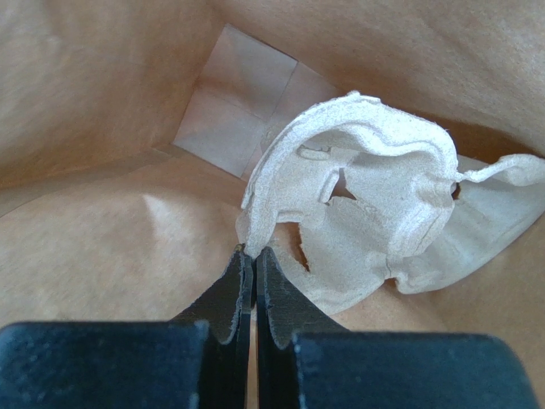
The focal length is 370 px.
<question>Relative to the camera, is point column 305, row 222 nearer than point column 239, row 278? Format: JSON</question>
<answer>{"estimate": false}</answer>
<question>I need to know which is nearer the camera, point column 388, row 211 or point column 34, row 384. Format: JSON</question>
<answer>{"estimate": "point column 34, row 384"}</answer>
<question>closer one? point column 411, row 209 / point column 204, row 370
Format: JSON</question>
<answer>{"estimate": "point column 204, row 370"}</answer>
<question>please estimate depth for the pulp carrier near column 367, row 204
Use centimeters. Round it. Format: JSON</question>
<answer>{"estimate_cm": 17}</answer>
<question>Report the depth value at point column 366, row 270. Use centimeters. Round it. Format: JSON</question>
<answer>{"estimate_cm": 18}</answer>
